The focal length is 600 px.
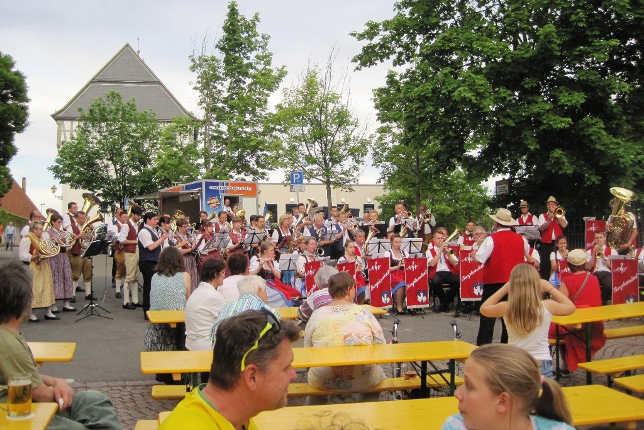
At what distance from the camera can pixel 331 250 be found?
15.5 m

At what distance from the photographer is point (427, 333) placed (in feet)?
34.0

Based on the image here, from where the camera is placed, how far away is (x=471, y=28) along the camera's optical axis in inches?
806

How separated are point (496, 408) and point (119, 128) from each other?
3820cm

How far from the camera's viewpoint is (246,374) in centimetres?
216

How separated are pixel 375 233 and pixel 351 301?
8.94 metres

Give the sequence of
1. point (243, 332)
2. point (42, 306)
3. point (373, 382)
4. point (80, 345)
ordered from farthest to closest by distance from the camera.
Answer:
point (42, 306)
point (80, 345)
point (373, 382)
point (243, 332)

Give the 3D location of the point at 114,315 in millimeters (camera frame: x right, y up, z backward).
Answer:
(-4111, -1990, -11836)

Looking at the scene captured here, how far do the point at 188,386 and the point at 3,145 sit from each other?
30.0 metres

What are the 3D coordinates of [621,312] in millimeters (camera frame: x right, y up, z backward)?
(3474, -1130, -6938)

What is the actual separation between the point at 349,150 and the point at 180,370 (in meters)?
24.4

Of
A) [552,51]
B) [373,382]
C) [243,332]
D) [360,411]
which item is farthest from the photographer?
[552,51]

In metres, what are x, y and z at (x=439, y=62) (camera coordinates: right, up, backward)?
(4.06, 5.27, -20.70)

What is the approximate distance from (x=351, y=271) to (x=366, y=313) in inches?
235

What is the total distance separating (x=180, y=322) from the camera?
684cm

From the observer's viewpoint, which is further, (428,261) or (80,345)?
(428,261)

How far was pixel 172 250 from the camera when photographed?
7930 mm

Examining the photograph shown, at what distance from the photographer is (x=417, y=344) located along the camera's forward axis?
571 centimetres

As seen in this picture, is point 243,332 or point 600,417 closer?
point 243,332

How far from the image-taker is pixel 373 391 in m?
5.50

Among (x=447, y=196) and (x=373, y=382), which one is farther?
(x=447, y=196)

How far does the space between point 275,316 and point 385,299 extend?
985 cm

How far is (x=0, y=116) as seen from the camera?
30547 millimetres
